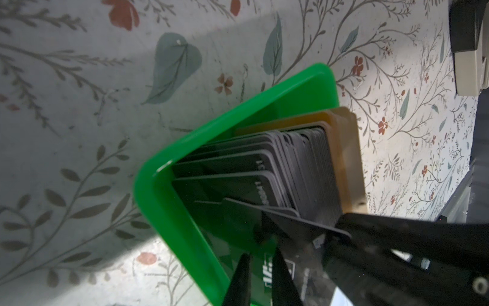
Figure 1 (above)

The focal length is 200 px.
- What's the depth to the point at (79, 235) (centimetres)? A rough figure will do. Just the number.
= 9
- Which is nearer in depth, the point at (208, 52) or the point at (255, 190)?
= point at (255, 190)
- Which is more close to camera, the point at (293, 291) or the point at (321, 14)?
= point at (293, 291)
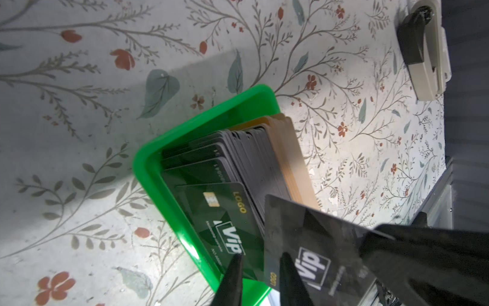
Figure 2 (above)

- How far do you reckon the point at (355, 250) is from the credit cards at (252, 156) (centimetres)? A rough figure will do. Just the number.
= 7
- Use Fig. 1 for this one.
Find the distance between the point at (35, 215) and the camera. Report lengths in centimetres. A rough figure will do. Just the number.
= 8
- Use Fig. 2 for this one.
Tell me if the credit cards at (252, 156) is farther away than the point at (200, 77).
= No
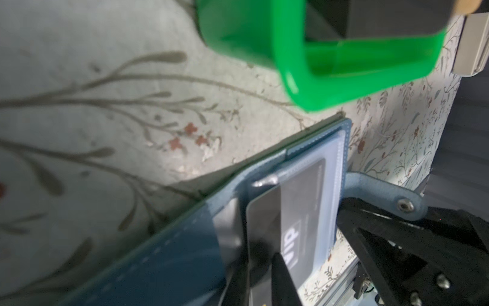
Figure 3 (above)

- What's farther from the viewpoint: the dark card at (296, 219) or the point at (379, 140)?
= point at (379, 140)
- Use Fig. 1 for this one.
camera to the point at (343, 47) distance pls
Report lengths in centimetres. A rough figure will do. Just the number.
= 15
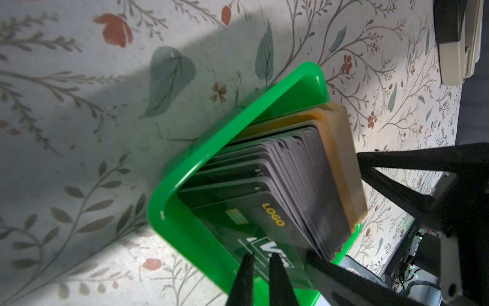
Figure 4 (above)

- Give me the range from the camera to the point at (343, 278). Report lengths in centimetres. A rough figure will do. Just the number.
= 9
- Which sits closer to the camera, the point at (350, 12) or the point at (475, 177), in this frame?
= point at (475, 177)
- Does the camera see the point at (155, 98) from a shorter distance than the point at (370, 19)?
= Yes
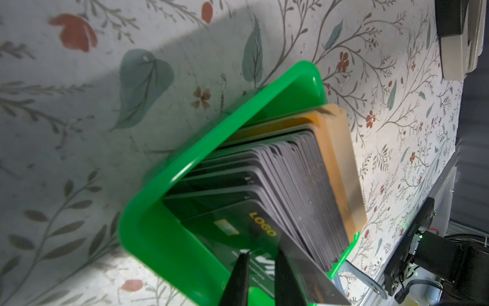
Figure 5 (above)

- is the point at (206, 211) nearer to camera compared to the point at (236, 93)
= Yes
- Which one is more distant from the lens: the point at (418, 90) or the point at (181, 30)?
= point at (418, 90)
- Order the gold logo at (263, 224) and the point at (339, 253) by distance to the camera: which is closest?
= gold logo at (263, 224)
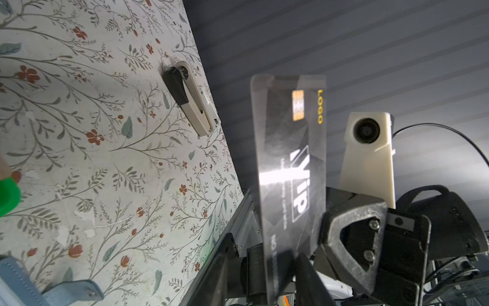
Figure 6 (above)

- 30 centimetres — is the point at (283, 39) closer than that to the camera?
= No
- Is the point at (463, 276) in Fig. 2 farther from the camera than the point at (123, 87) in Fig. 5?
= No
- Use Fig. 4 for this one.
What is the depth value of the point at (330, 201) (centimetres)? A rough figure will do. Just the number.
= 11
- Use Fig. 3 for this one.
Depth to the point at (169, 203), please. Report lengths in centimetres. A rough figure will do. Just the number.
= 7
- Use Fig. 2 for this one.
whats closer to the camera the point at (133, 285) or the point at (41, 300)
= point at (41, 300)
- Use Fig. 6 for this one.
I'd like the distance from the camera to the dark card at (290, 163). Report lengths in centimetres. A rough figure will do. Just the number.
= 8
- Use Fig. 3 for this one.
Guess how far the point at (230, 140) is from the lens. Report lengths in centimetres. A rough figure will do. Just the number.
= 8
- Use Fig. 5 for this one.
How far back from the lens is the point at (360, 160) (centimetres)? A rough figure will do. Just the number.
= 21
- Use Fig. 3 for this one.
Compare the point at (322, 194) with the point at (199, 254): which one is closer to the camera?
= point at (199, 254)
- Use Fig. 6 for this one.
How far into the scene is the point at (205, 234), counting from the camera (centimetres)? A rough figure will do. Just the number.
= 41
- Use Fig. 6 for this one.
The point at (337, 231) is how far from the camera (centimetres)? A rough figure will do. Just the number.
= 12
